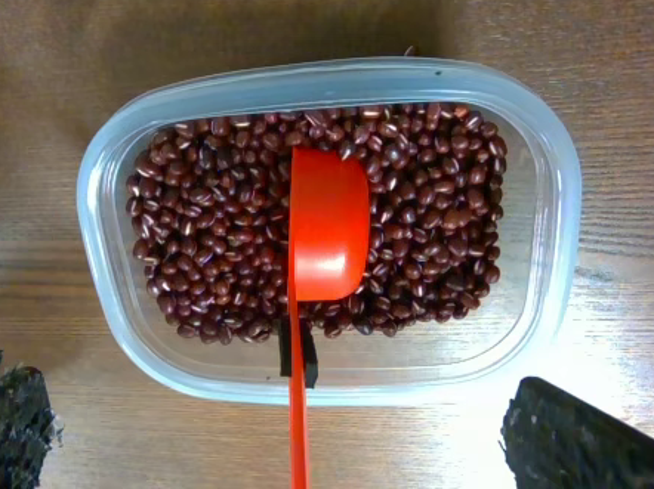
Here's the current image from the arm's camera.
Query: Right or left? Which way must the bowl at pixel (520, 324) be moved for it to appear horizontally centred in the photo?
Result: left
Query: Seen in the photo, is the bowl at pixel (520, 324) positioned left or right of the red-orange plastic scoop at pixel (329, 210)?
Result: right
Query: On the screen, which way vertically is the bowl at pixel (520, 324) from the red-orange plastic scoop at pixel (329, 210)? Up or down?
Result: down
